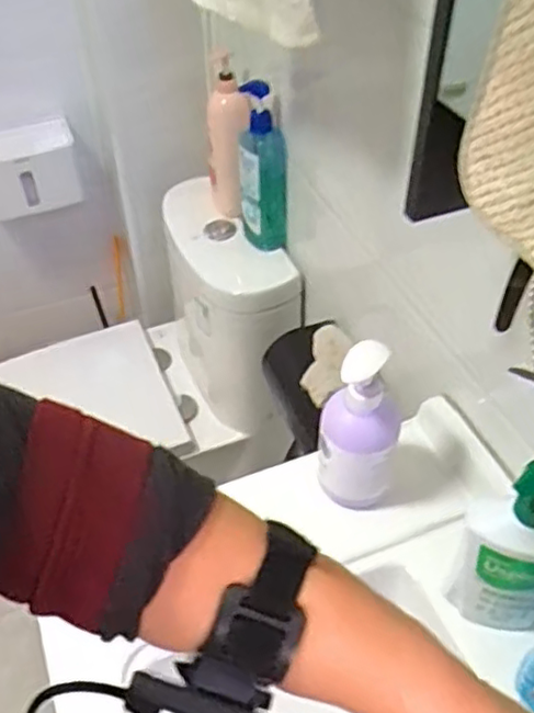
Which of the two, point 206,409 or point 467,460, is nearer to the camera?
point 467,460

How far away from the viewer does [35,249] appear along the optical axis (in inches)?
57.54

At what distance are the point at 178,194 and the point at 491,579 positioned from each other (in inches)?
34.61

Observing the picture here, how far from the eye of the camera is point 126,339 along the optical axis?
1.373 meters

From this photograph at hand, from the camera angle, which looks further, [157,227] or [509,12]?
[157,227]

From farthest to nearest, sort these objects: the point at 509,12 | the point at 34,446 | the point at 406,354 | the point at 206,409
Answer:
the point at 206,409, the point at 406,354, the point at 509,12, the point at 34,446

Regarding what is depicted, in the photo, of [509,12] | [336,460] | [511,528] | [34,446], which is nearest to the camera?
[34,446]

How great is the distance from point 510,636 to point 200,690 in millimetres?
446

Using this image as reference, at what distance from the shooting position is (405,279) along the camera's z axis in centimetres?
120.6

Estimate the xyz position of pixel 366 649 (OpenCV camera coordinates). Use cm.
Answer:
(4.0, 11.8, 28.6)

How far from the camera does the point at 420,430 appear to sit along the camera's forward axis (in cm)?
78.4

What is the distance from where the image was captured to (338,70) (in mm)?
1047

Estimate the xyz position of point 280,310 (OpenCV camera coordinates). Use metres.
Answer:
(0.020, -0.072, 1.100)

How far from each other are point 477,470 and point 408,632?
0.481 m

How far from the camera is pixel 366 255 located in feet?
3.923

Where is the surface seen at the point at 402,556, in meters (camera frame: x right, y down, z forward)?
(0.136, 0.201, 0.714)

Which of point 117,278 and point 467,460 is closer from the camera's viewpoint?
point 467,460

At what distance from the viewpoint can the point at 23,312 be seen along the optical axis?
1.612 m

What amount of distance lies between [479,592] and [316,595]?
38.6 centimetres

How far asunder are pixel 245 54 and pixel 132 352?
60.3 centimetres

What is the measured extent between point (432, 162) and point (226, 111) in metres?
0.670

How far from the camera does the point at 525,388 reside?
0.816 metres

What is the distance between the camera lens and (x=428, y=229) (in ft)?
3.806
